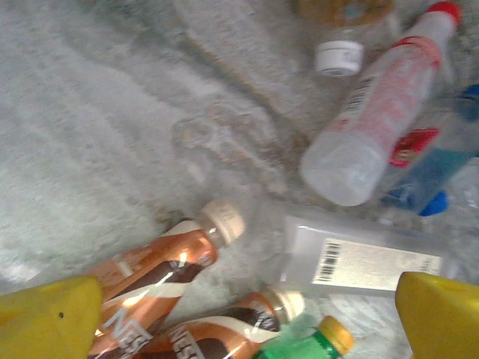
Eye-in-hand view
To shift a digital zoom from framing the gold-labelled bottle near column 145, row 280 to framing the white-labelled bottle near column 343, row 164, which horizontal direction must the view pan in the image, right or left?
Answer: right
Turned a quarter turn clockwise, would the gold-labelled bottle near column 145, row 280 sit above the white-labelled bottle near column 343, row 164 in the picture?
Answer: yes
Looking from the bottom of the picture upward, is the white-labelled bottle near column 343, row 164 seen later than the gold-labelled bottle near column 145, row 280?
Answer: yes
